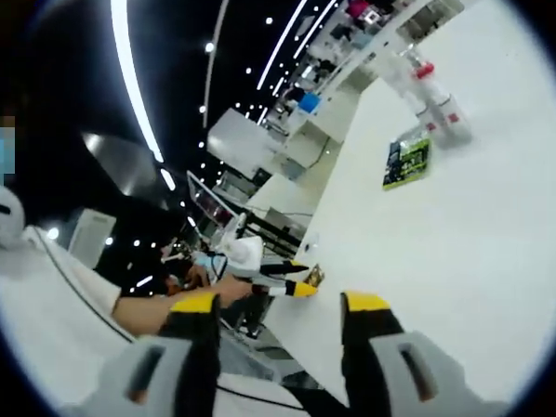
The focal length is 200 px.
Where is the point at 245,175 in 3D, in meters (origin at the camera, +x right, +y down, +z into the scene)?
(-0.857, -0.870, 5.114)

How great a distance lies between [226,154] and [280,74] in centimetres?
300.3

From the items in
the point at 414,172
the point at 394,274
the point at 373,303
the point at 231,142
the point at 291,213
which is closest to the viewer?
the point at 373,303

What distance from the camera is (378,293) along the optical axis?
23.6 centimetres

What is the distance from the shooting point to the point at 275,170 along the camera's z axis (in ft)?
15.18

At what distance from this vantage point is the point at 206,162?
512.7 cm

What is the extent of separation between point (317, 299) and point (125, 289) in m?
6.06

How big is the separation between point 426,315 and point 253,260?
301 mm

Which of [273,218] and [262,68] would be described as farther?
[262,68]

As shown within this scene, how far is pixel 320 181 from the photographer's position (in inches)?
117.30

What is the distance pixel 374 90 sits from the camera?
0.72 m

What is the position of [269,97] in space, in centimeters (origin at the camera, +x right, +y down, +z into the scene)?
(-26.3, -321.1, 500.6)

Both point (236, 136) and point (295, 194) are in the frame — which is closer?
point (295, 194)

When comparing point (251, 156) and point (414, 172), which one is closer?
point (414, 172)

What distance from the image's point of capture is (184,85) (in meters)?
2.55

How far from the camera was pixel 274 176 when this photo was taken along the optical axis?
7.001 feet

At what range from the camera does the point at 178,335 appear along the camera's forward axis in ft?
0.21

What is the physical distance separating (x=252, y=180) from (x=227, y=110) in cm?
207.9

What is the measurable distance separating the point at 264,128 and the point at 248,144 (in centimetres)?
63.2

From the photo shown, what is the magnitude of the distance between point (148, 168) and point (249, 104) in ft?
17.15

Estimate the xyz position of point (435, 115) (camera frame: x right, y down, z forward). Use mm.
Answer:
(244, -145, 202)

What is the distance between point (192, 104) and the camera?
3.20m

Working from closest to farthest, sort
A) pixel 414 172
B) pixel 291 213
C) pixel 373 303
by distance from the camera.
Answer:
pixel 373 303
pixel 414 172
pixel 291 213
